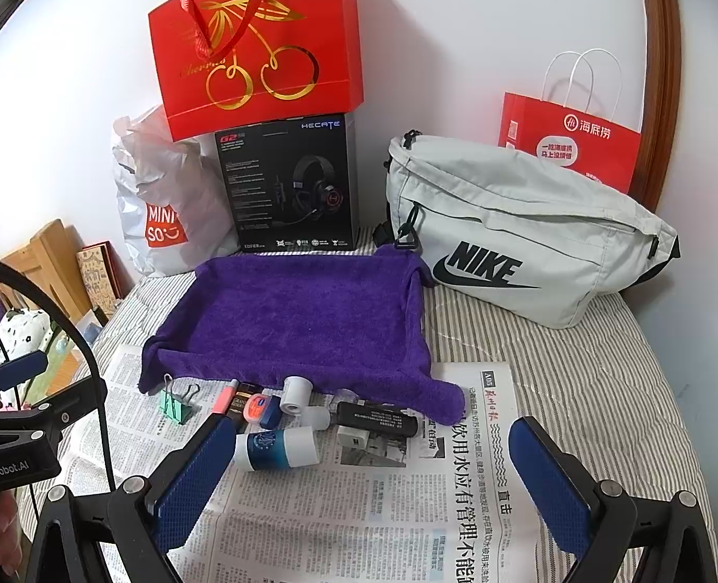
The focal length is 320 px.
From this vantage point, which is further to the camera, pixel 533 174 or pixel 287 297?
pixel 287 297

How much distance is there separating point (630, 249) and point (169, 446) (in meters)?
0.572

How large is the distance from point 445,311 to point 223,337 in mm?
296

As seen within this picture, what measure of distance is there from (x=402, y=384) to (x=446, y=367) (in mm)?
71

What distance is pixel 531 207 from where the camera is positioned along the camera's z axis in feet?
1.126

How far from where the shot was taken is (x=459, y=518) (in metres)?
0.201

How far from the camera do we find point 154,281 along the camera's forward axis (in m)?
0.532

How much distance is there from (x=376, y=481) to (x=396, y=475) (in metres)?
0.019

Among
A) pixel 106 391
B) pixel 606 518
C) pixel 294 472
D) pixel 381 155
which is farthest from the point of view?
pixel 381 155

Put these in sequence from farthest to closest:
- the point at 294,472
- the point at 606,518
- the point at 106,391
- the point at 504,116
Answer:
the point at 504,116, the point at 294,472, the point at 106,391, the point at 606,518

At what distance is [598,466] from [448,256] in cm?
31.0

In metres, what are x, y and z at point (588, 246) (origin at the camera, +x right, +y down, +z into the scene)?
(0.264, -0.060, 0.301)

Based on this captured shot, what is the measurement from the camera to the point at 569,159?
1.250 ft

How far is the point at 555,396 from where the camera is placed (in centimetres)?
29.1

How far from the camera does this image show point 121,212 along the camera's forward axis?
45.3 centimetres

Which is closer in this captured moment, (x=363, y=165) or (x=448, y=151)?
(x=448, y=151)

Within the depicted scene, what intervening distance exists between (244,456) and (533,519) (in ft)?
0.852

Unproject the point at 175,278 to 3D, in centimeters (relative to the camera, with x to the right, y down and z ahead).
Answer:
(-34.2, -3.1, 53.0)

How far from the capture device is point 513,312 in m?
0.395

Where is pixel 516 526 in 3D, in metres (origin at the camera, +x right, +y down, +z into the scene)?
(0.130, 0.191, 0.187)

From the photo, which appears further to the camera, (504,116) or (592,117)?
(504,116)

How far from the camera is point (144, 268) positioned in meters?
0.525

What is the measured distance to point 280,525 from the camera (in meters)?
0.208
